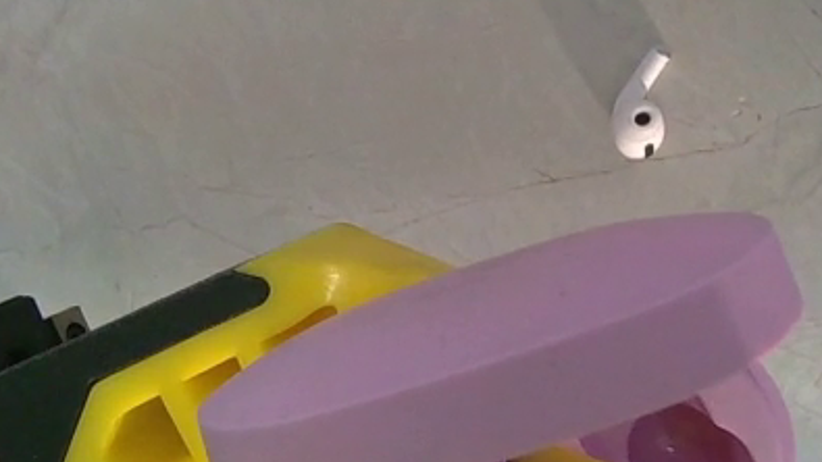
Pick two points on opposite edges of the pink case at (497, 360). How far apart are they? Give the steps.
Actual size ≈ 5.2 cm
Edges: (209, 452), (790, 268)
Size in pixels = √((790 − 209)² + (452 − 268)²) = 609 px
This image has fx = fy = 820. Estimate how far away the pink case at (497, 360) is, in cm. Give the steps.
Depth = focal length × actual size ÷ size in pixels = 820 × 5.2 ÷ 609 = 7.0 cm
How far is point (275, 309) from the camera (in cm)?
10.6
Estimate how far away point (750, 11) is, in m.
0.23
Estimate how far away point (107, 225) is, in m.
0.37
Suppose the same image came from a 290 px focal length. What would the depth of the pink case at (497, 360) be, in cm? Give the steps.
Depth = focal length × actual size ÷ size in pixels = 290 × 5.2 ÷ 609 = 2.5 cm
